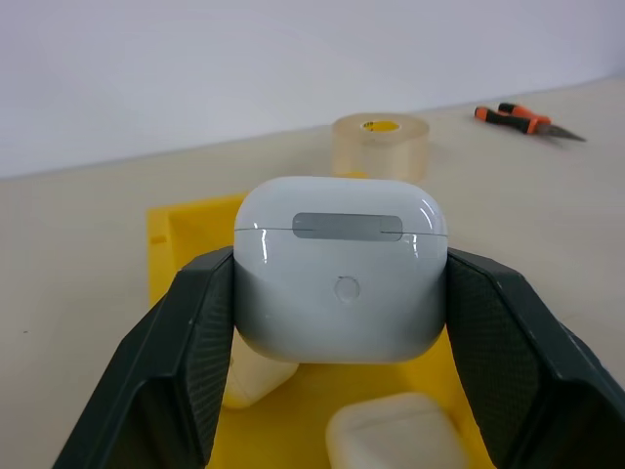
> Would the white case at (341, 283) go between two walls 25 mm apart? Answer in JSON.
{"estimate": false}
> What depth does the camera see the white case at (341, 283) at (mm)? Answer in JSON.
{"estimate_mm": 88}
